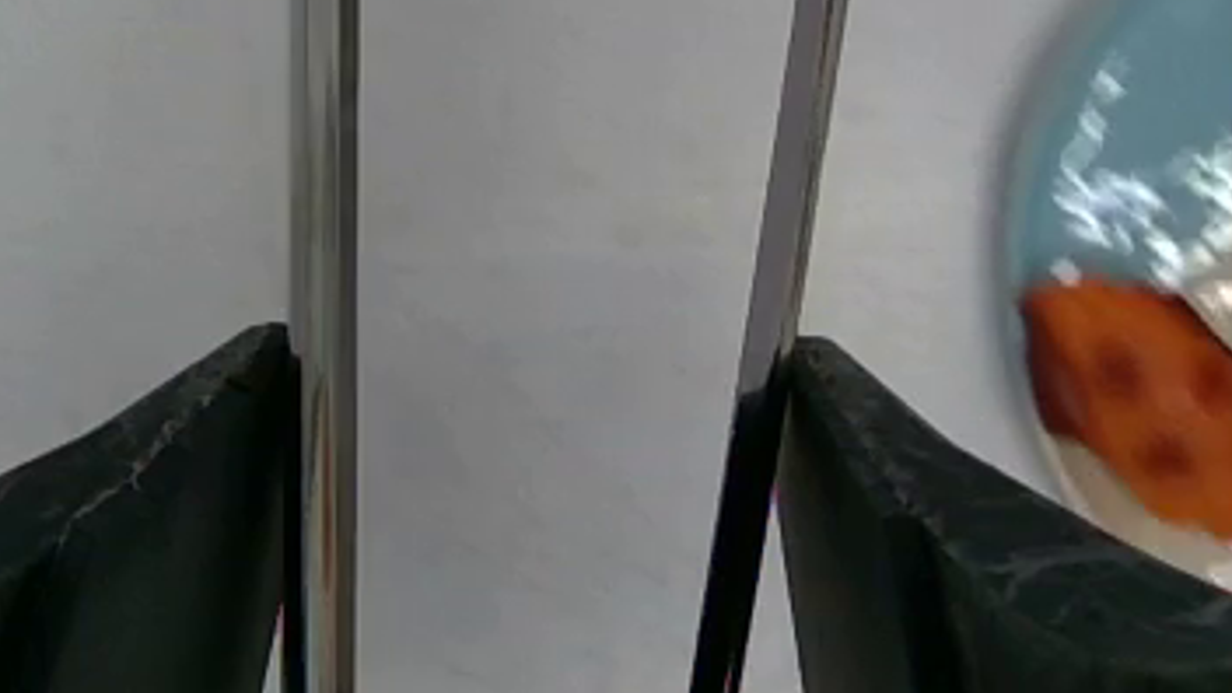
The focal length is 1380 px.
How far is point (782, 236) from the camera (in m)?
0.33
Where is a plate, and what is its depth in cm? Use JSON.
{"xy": [1198, 162], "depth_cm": 32.0}
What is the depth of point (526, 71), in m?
0.34
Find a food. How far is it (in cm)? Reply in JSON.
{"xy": [1139, 379], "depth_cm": 29.9}
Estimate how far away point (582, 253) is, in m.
0.34
